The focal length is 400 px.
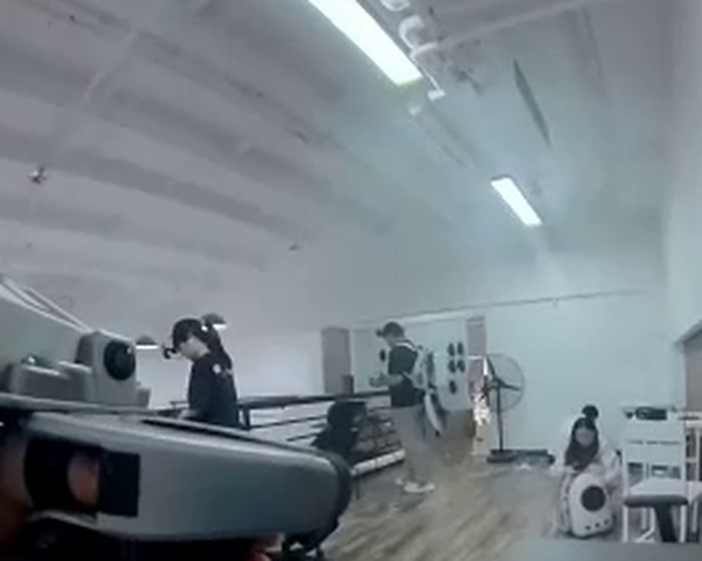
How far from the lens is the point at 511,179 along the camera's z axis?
3.498 metres

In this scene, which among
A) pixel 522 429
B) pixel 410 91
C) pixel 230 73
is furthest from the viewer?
pixel 522 429

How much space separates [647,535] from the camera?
165.0cm

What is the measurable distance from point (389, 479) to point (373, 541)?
174.5 cm

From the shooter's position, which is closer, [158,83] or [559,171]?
[158,83]

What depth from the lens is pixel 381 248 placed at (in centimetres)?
557.0

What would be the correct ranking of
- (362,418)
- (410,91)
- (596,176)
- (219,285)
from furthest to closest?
(219,285)
(596,176)
(410,91)
(362,418)

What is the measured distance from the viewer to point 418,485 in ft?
12.144

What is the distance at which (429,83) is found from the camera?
2417mm

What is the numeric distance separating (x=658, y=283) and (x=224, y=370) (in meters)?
4.482

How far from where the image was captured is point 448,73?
7.607 feet

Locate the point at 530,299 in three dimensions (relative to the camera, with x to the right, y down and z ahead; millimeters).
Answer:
(2119, 154, 4529)

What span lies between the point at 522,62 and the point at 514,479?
384.9cm

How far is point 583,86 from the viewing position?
8.360 ft

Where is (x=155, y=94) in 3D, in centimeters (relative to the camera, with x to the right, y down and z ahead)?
(-159.4, -151.3, 329.6)

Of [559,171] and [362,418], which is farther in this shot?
[559,171]

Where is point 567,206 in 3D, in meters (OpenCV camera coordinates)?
(2.447, -0.989, 4.342)

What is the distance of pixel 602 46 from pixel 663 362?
346.6 cm

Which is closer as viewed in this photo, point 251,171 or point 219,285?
point 251,171

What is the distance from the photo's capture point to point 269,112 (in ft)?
11.735

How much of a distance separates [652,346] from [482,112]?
326.4 centimetres

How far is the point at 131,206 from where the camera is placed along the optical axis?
500.8cm

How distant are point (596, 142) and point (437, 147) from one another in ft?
4.757
